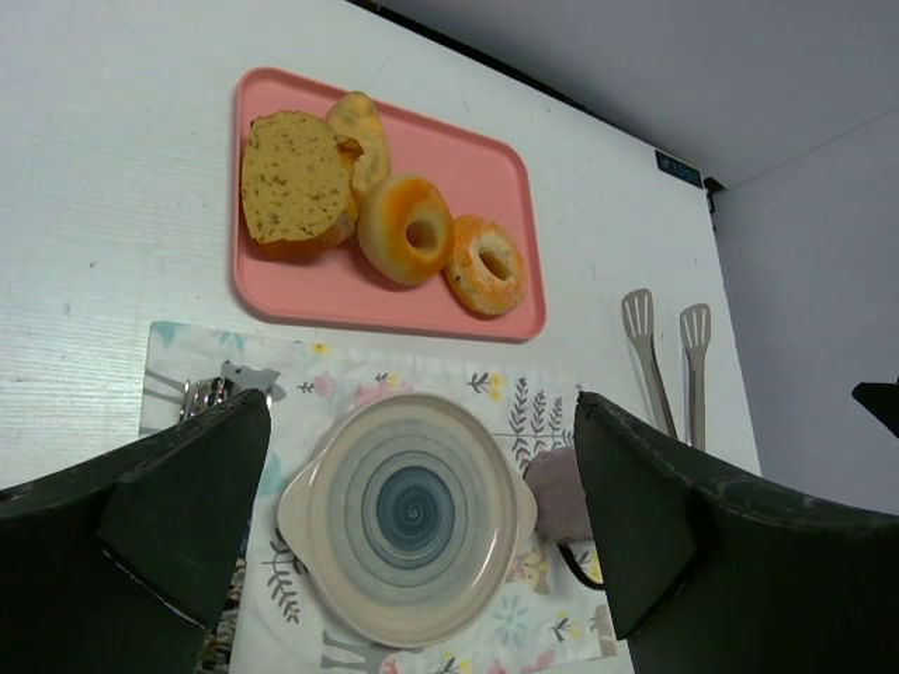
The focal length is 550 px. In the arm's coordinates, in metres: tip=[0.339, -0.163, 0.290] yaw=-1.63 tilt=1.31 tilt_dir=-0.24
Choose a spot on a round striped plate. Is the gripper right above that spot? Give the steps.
Round striped plate: pixel (409, 513)
Where the gripper would land: (201, 491)
Offset right in the image ≈ 0.152 m
Offset up in the image ≈ -0.007 m
Image right, in the arm's axes = (cos(yaw), sin(yaw)) = (cos(-1.63), sin(-1.63)) = (-0.059, -0.998)
Image up, in the arm's axes = (-sin(yaw), cos(yaw)) = (0.998, -0.059)
Move = offset right · image right + offset up · image up = 0.152 · (-0.059, -0.998) + (-0.007) · (0.998, -0.059) = (-0.016, -0.151) m
Target = tip + move = (0.339, -0.163) + (-0.016, -0.151) = (0.323, -0.314) m
Length of the move = √((-0.016)² + (-0.151)²) = 0.152 m
Lined up (within 0.02 m)? 0.152 ≥ 0.02, so no
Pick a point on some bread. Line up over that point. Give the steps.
Bread: pixel (292, 181)
Where the gripper would land: (201, 491)
Offset right in the image ≈ 0.020 m
Offset up in the image ≈ 0.222 m
Image right, in the arm's axes = (cos(yaw), sin(yaw)) = (cos(-1.63), sin(-1.63)) = (-0.059, -0.998)
Image up, in the arm's axes = (-sin(yaw), cos(yaw)) = (0.998, -0.059)
Move = offset right · image right + offset up · image up = 0.020 · (-0.059, -0.998) + 0.222 · (0.998, -0.059) = (0.220, -0.033) m
Target = tip + move = (0.339, -0.163) + (0.220, -0.033) = (0.559, -0.196) m
Length of the move = √(0.220² + (-0.033)²) = 0.222 m
Lined up to begin with (within 0.02 m)? 0.222 ≥ 0.02, so no
